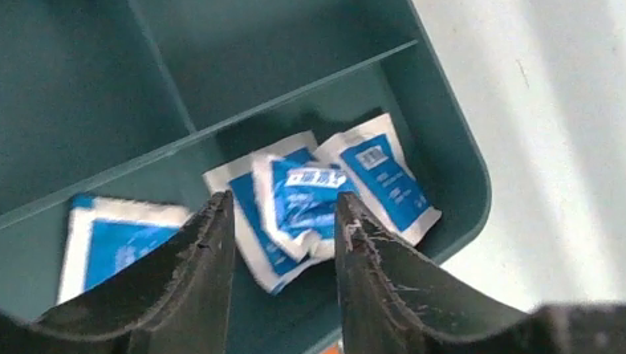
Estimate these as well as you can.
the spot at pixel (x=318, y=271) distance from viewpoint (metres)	0.205
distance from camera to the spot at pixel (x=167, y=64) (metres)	0.191
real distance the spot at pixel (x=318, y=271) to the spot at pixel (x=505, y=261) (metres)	0.251
